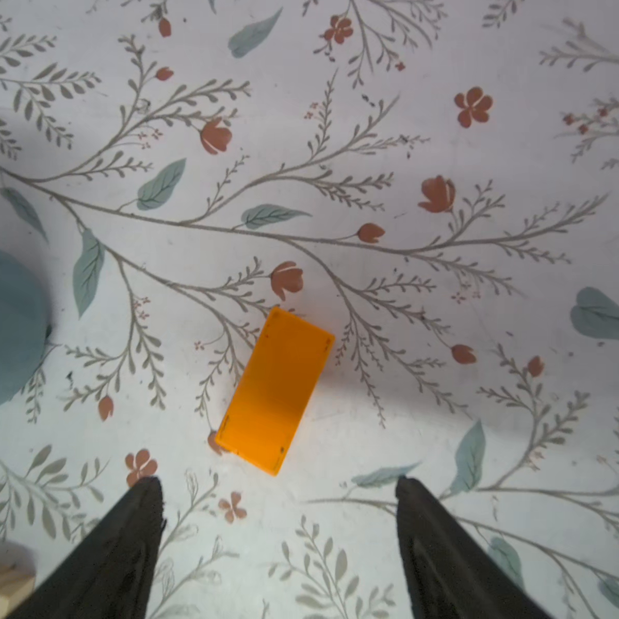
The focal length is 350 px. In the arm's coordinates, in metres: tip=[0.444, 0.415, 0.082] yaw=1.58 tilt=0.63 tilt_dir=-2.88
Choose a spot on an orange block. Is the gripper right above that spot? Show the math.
Orange block: pixel (263, 416)
Spot straight below the gripper: (299, 443)
Offset right in the picture ~ -0.013 m
Offset up in the picture ~ 0.013 m
Picture right, in the arm's axes = (cos(yaw), sin(yaw)) = (cos(1.58), sin(1.58)) = (-0.009, 1.000)
Picture up, in the arm's axes = (-sin(yaw), cos(yaw)) = (-1.000, -0.009)
Move = offset right * picture right + offset up * picture up = -0.013 * (-0.009, 1.000) + 0.013 * (-1.000, -0.009) = (-0.013, -0.013) m
Goal = tip + move = (0.444, 0.415) + (-0.013, -0.013) = (0.431, 0.402) m
Distance to move = sqrt((-0.013)**2 + (-0.013)**2) = 0.018 m
Lined up (within 0.02 m)? 0.018 < 0.02, so yes
